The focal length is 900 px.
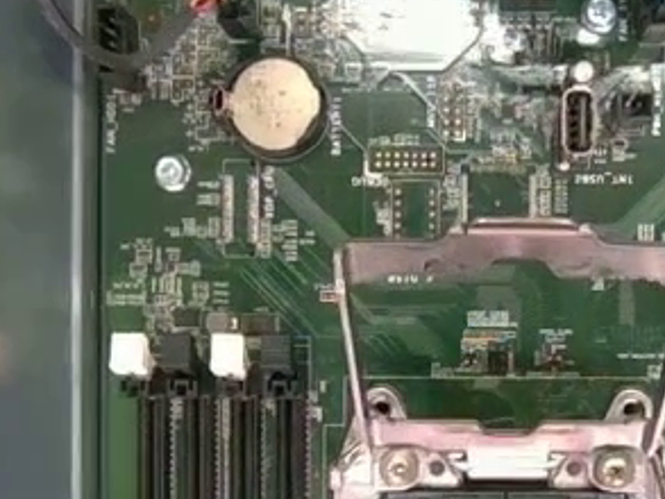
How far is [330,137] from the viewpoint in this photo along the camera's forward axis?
0.673ft

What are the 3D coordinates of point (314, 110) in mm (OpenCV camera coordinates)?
(-3, -30, 200)

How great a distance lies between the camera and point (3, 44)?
178 mm

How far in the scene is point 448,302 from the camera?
0.197 meters

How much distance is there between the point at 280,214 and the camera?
0.205 m

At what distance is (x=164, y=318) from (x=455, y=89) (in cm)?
8.2

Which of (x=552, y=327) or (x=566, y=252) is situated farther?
(x=552, y=327)

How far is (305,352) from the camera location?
0.659 ft

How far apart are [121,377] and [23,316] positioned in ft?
0.076

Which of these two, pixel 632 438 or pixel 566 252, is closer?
pixel 566 252

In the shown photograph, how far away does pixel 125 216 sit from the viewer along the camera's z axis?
0.690ft

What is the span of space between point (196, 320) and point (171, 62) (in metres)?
0.058

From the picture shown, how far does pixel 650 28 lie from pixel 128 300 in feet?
0.419

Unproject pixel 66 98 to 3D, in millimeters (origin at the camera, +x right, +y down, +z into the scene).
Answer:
(-55, -31, 204)

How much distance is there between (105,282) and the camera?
0.688 ft

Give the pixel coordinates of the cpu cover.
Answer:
(518, 252)

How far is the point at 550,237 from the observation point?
13.9 cm

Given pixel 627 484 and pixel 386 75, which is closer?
pixel 627 484
